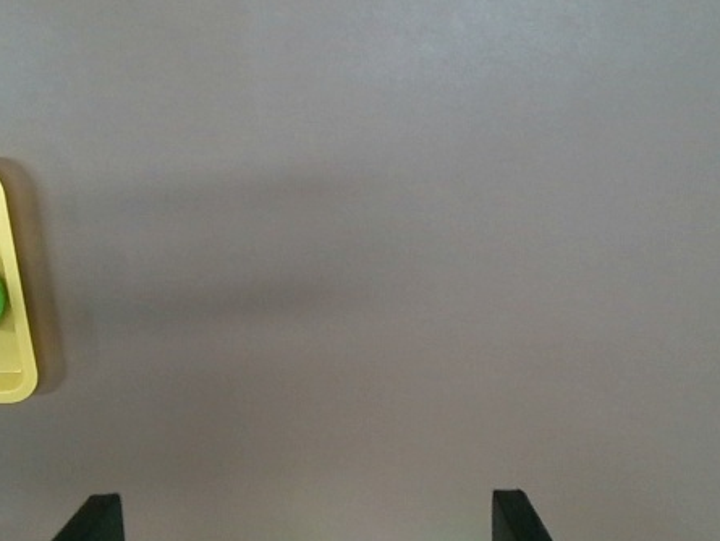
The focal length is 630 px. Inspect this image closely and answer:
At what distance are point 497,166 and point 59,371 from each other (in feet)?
1.717

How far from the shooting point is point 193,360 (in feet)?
2.240

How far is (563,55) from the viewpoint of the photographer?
23.17 inches

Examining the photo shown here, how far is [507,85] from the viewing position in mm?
597

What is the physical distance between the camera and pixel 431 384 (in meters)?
0.684

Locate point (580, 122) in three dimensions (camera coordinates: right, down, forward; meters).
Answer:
(0.211, -0.142, 0.604)

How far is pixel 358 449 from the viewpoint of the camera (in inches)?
27.86

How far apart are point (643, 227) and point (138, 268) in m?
0.520

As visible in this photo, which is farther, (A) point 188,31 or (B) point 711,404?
(B) point 711,404

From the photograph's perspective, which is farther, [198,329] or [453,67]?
[198,329]

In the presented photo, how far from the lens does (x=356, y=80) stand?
1.965ft

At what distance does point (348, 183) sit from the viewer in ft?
2.054

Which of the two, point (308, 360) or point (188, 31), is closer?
point (188, 31)

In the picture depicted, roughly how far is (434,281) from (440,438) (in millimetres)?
184

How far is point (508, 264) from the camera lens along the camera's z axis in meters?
0.644

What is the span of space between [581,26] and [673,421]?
0.430 meters

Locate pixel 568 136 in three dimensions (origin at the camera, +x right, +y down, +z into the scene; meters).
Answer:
(0.202, -0.129, 0.608)

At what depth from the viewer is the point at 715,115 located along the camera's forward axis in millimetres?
600

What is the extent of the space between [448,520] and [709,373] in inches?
13.07

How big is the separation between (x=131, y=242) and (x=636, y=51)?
0.529m

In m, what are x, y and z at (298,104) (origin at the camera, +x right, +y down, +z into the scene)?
(-0.060, -0.160, 0.606)
